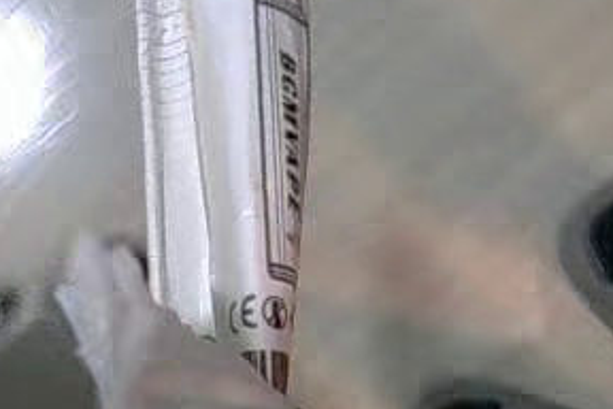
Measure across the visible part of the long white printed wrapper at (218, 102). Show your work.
True size ≈ 2.5 cm
Edge pixels: (145, 104), (306, 101)
Size in the image = sqrt((306 - 145)^2 + (104 - 101)^2) = 161 px
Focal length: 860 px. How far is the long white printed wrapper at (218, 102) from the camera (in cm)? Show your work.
Distance = focal length * true size / size in the image = 860 * 2.5 / 161 = 13.4 cm
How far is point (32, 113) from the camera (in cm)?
62.6
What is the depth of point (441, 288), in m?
0.61
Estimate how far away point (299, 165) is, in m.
0.12
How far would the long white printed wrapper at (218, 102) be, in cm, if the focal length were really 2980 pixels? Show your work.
Distance = focal length * true size / size in the image = 2980 * 2.5 / 161 = 46.3 cm
